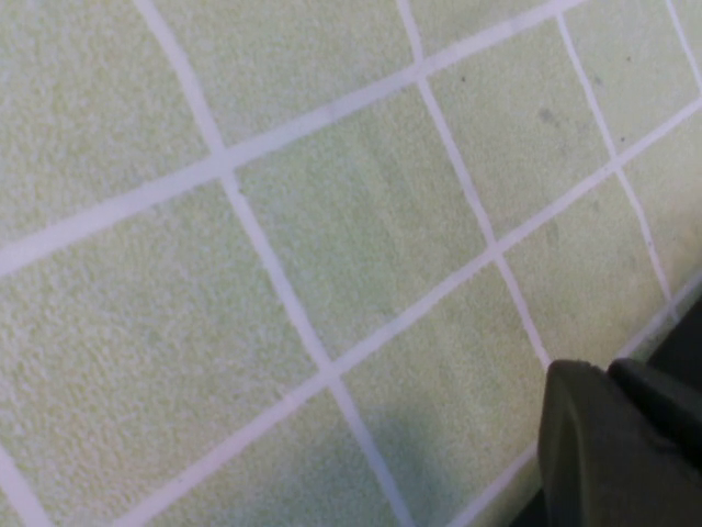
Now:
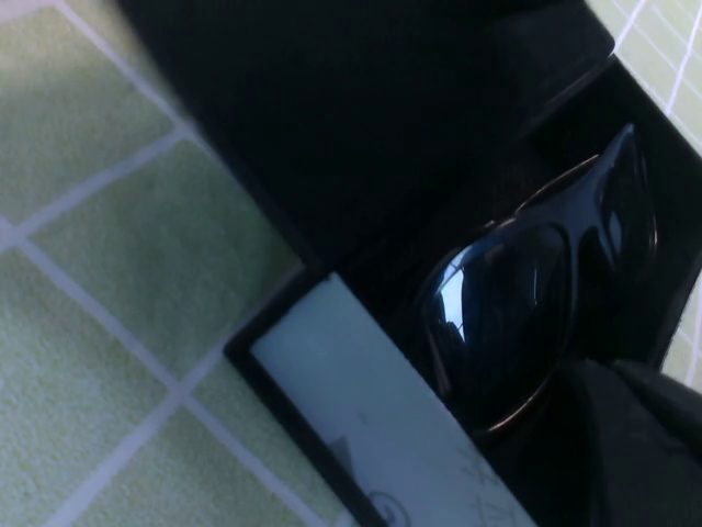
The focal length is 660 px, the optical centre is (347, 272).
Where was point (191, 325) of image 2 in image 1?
[449, 487]
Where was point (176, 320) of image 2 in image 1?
[438, 479]
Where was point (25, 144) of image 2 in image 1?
[358, 263]
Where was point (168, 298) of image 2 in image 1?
[437, 454]
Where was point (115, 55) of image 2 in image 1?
[456, 152]
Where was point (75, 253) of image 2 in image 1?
[373, 396]
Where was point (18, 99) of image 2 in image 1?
[362, 206]
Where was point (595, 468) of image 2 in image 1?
on the gripper
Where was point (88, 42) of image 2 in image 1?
[436, 134]
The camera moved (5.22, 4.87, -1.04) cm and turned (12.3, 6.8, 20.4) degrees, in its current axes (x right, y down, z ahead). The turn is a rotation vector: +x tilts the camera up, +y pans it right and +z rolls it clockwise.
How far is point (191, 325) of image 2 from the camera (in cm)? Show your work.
Match in image 1: (449, 487)
Lens distortion: small
Without the rotation = (449, 487) rotated by (-12.3, -6.8, -20.4) degrees = (476, 608)
Shift in x = 476 - 191 = 285 px
Pixels from centre = 476 - 347 = 129 px
Depth = (focal length * move right - pixels from centre * move ahead) / shift = (660 * 5.22 - 129 * (-1.04)) / 285 = (3445.2 - (-134.16)) / 285 = 3579.36 / 285 = 12.6 cm
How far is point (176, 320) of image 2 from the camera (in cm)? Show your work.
Match in image 1: (438, 479)
Lens distortion: small
Without the rotation = (438, 479) rotated by (-12.3, -6.8, -20.4) degrees = (462, 605)
Shift in x = 462 - 176 = 286 px
Pixels from centre = 462 - 347 = 115 px
Depth = (focal length * move right - pixels from centre * move ahead) / shift = (660 * 5.22 - 115 * (-1.04)) / 286 = (3445.2 - (-119.6)) / 286 = 3564.8 / 286 = 12.5 cm
